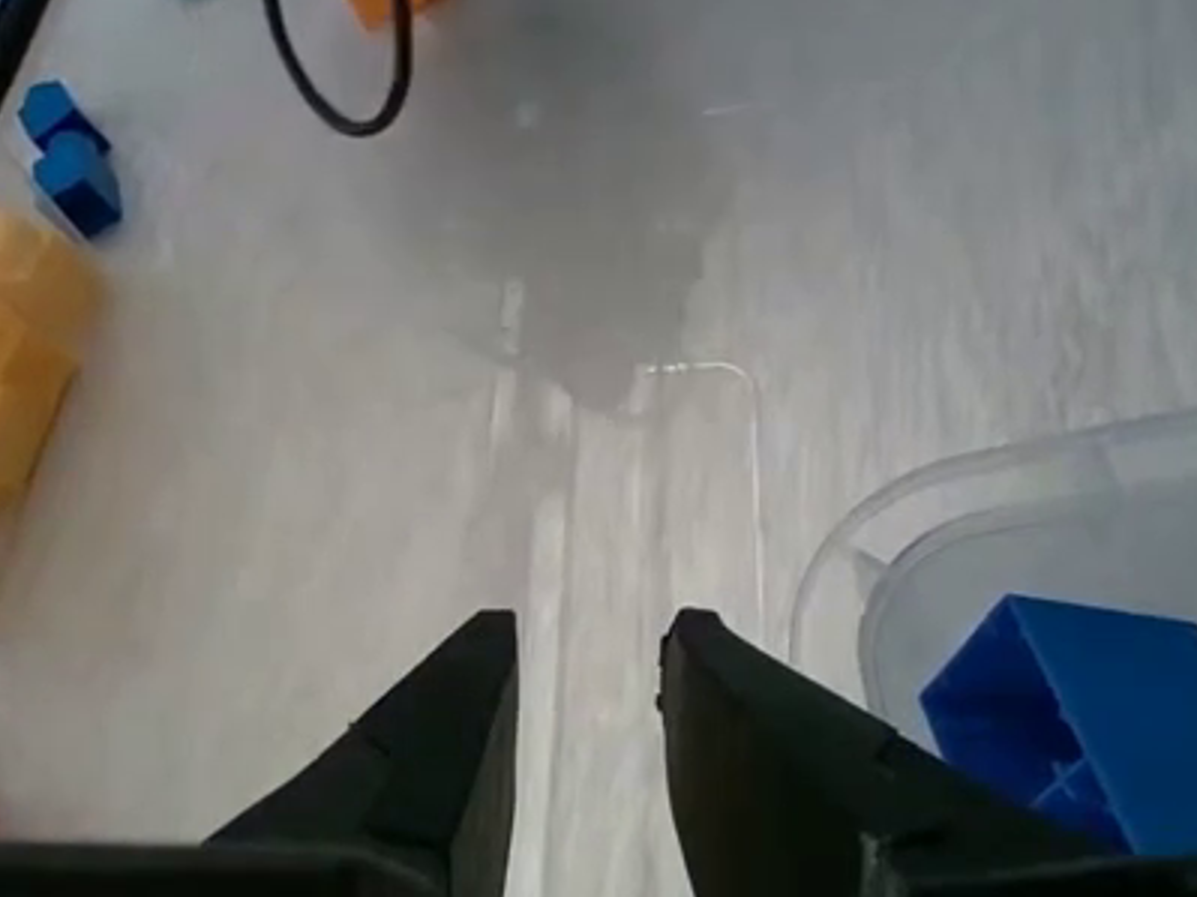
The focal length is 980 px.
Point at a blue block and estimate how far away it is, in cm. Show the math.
Location: (79, 184)
Edges: (50, 147), (117, 224)
Apparent size = √((117 − 50)² + (224 − 147)²) = 102 px
Actual size ≈ 5.3 cm
Depth = focal length × actual size ÷ apparent size = 980 × 5.3 ÷ 102 = 50.9 cm
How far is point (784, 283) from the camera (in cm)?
35.9
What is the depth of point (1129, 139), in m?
0.335
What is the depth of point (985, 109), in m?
0.361
